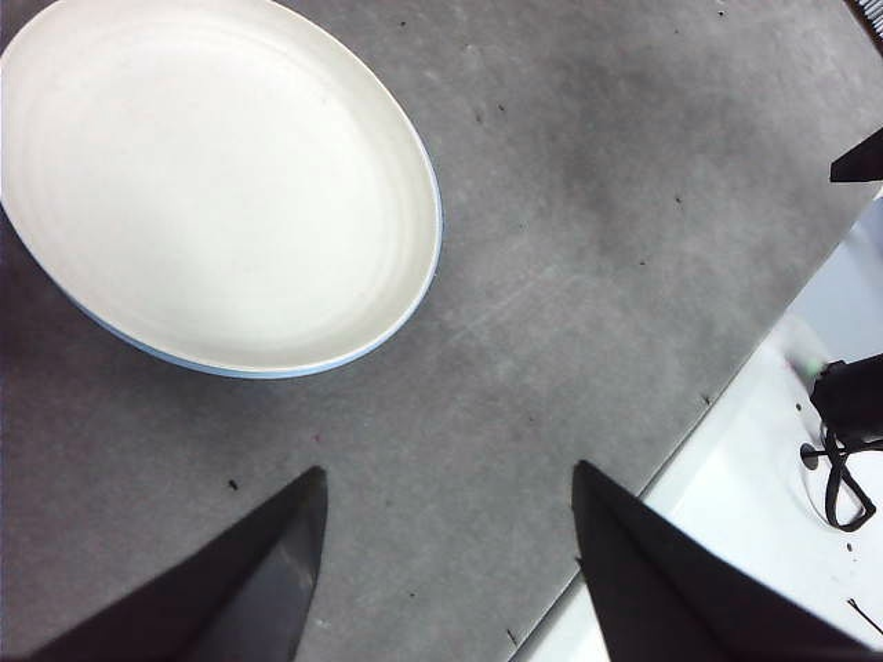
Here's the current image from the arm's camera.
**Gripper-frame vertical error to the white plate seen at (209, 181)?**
3.2 cm up

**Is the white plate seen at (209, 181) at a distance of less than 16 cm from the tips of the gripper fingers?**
no

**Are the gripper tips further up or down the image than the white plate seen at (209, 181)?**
down

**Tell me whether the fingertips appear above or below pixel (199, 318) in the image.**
below

